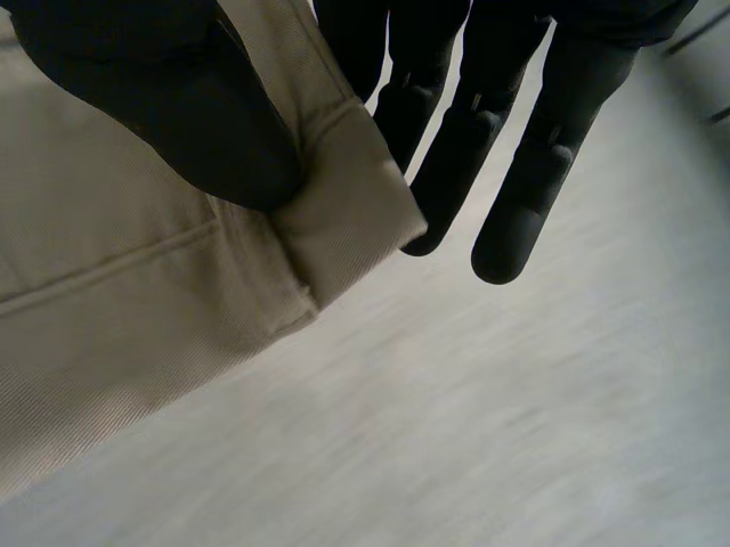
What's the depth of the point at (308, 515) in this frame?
44.1 cm
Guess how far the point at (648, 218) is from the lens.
72.1 cm
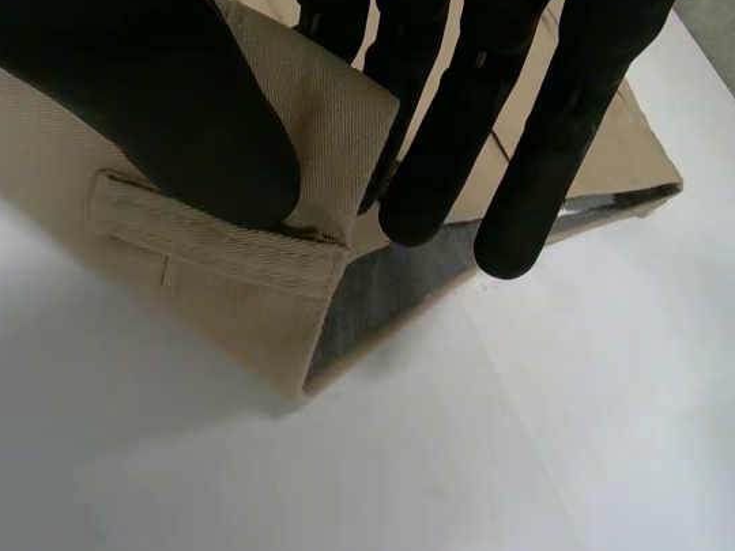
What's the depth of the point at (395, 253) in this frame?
20.0 cm
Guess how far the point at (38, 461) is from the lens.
11.5 cm
